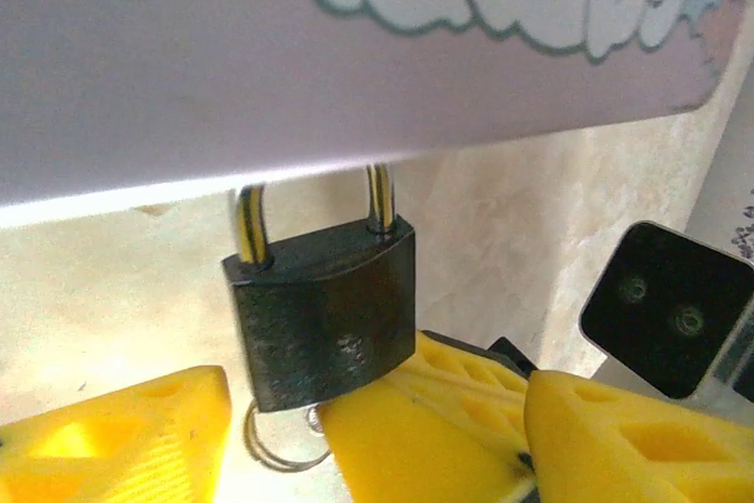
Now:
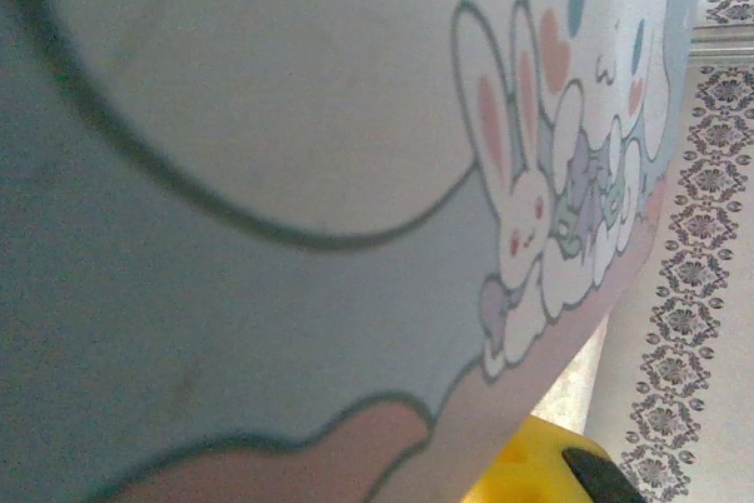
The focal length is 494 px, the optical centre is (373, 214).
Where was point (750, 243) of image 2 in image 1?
out of view
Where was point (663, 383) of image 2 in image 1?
hidden
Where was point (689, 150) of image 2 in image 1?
out of view
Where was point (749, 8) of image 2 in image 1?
out of view
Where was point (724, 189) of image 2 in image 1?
out of view
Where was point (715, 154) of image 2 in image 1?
out of view
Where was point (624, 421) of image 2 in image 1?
hidden
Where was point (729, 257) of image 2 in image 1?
out of view
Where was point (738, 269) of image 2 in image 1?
out of view
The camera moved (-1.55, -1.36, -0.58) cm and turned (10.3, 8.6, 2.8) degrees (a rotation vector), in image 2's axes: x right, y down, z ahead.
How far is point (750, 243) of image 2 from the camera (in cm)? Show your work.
Same point in image 1: out of view, so can't triangulate
Depth ~ 57.2 cm
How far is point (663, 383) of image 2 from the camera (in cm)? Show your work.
Same point in image 1: hidden, so can't triangulate
Depth ~ 58.2 cm
